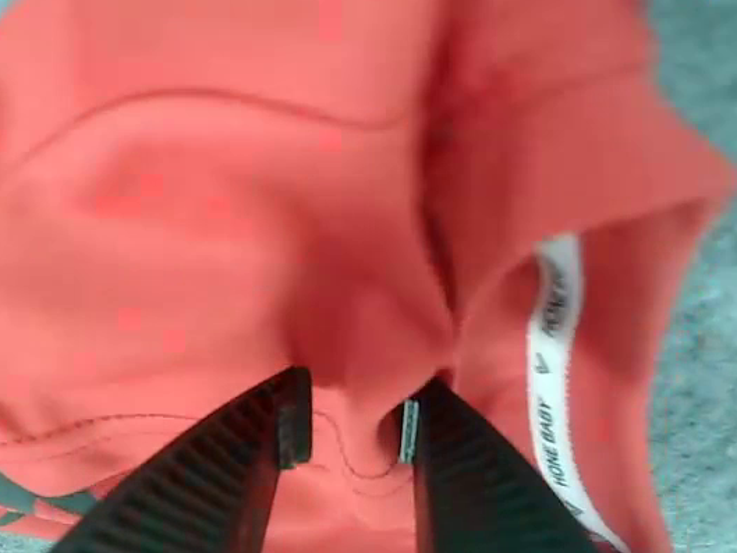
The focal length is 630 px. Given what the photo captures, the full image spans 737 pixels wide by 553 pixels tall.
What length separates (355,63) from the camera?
90 mm

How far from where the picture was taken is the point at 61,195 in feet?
0.33

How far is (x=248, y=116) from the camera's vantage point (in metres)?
0.10

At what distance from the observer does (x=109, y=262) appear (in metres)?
0.11

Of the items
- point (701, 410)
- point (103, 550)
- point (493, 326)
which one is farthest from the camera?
point (701, 410)

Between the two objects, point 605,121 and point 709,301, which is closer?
point 605,121

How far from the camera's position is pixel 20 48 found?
0.09 meters

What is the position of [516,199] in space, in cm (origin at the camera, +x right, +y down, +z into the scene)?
(2.2, -1.1, 9.5)

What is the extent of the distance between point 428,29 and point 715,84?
0.04m

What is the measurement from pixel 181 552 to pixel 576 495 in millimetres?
96

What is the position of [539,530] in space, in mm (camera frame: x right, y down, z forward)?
(23, 35, 86)

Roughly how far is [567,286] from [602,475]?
0.05 meters

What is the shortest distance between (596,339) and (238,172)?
7.1 centimetres

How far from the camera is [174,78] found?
92 mm

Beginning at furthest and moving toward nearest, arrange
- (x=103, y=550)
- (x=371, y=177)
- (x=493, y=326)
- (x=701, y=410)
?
(x=701, y=410), (x=493, y=326), (x=371, y=177), (x=103, y=550)

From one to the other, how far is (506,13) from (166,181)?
57 mm

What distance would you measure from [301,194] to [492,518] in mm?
58

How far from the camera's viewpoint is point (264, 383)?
123mm

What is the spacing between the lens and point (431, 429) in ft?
0.36

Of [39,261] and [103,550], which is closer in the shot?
[103,550]

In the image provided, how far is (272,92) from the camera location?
0.09m

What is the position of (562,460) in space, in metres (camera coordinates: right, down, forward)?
(0.043, 0.041, 0.139)

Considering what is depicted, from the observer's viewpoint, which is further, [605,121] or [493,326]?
[493,326]
